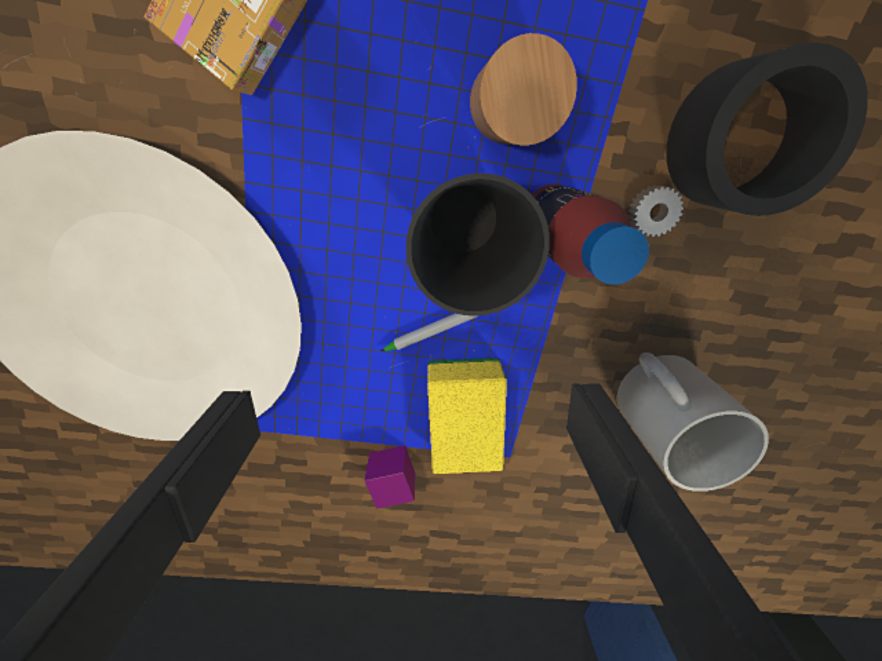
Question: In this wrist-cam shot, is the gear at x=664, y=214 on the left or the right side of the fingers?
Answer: right

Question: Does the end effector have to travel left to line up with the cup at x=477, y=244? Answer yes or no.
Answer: No

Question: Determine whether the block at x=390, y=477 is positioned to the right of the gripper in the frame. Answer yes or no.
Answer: No

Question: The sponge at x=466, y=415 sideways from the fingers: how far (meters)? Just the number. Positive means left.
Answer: -0.033

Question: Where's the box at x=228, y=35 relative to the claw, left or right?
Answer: left

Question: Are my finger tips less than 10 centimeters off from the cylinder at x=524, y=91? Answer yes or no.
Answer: No

